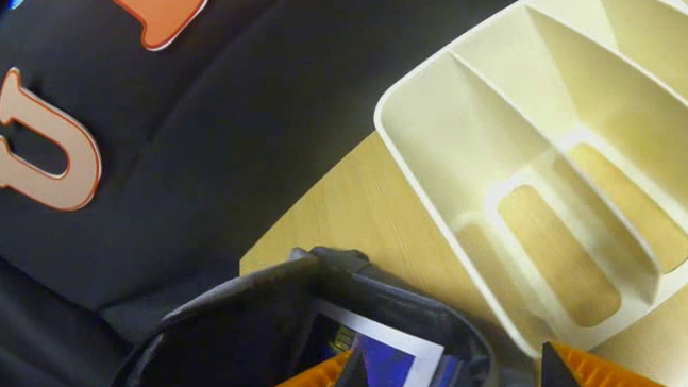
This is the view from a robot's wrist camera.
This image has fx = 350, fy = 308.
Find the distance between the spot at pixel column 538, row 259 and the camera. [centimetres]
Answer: 27.5 centimetres
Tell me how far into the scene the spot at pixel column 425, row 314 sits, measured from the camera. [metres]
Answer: 0.276 metres
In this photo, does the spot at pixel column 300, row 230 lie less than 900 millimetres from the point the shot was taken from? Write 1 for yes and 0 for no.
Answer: 1
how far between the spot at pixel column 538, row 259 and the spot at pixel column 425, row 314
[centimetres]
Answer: 12.3 centimetres
